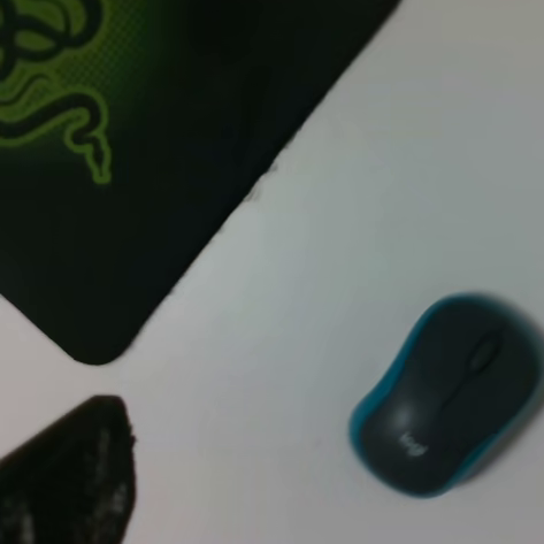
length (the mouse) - 96 mm.
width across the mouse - 57 mm.
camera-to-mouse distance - 290 mm.
